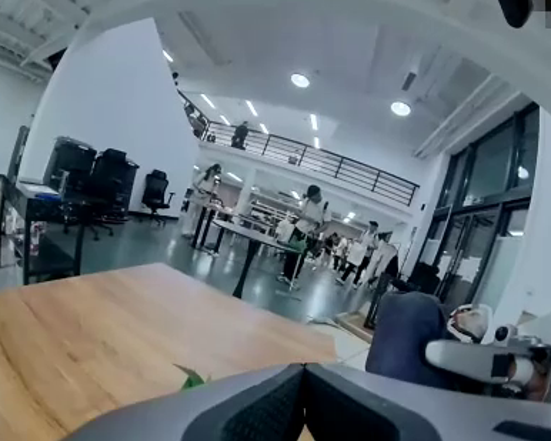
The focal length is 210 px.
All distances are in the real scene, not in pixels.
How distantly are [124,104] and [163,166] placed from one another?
6.093ft

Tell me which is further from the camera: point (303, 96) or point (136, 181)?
point (303, 96)

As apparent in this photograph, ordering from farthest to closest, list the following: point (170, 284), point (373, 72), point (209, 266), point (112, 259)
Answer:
1. point (373, 72)
2. point (209, 266)
3. point (112, 259)
4. point (170, 284)

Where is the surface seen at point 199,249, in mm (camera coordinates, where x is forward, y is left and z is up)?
(3816, 1387, -489)

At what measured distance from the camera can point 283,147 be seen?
6890 millimetres

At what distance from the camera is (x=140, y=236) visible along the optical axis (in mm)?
3286

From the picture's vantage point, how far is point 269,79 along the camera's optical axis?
639.8 cm

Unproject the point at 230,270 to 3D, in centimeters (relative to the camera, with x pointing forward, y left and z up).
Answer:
(324.1, 70.3, -75.5)

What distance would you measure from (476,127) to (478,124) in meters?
0.135

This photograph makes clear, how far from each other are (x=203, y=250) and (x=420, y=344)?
12.791 ft

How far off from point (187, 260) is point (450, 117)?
255.78 inches

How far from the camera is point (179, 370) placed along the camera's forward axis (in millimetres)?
451

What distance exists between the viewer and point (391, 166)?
20.707ft

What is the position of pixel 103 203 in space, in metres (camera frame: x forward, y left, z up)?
(2.455, 2.200, 0.290)

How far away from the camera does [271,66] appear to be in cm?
591.9

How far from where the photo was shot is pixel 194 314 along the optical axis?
758 millimetres

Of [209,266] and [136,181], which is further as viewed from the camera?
[136,181]

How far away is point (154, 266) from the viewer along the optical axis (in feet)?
3.597

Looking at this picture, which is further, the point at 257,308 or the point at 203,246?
the point at 203,246

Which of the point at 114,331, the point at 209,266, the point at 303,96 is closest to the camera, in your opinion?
the point at 114,331

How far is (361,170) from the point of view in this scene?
636.6cm

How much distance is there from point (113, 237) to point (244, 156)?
4.907 metres

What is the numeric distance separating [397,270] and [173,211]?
621.2 cm
